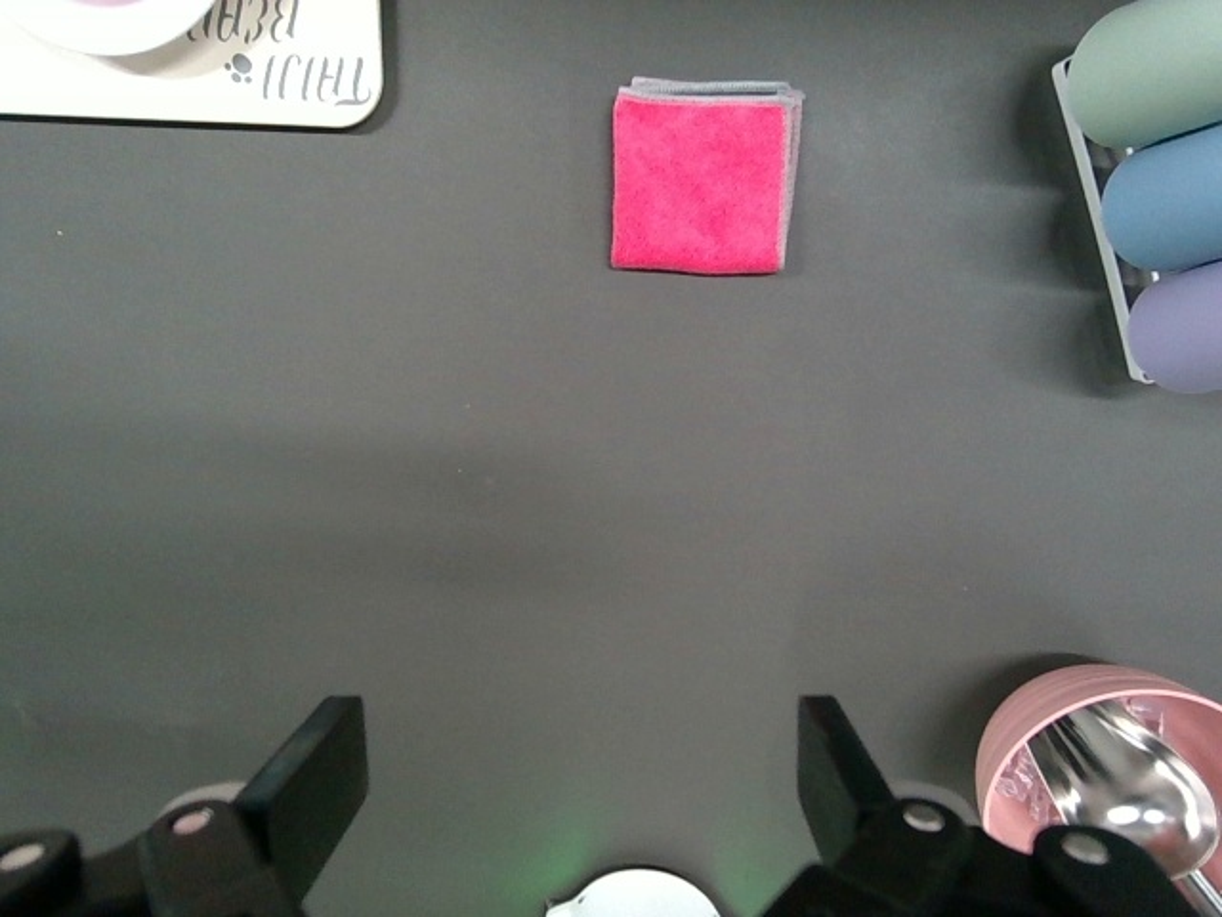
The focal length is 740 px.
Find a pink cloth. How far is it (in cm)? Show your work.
Position in the image: (707, 151)
Edge pixels: (704, 274), (707, 85)
Size in the image = √((707 - 704)² + (274 - 85)²) = 189 px
True size ≈ 12.3 cm
Depth = focal length × true size / size in the image = 740 × 12.3 / 189 = 48.2 cm
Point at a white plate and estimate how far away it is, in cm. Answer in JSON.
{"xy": [107, 33], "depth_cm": 52.2}
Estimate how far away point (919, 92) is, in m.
0.487
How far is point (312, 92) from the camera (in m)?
0.520
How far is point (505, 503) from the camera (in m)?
0.590
